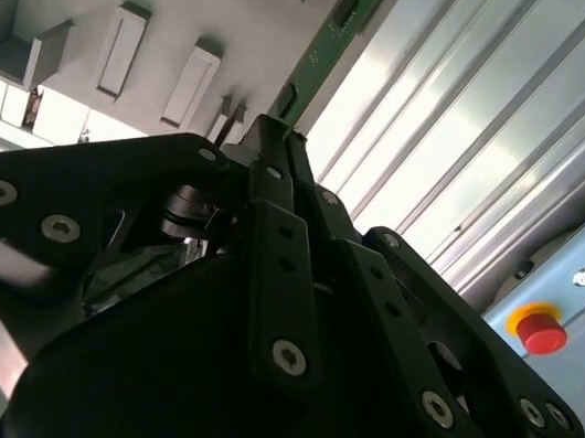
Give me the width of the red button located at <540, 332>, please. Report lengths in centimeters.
~2.7 cm
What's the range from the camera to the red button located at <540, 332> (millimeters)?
~299 mm
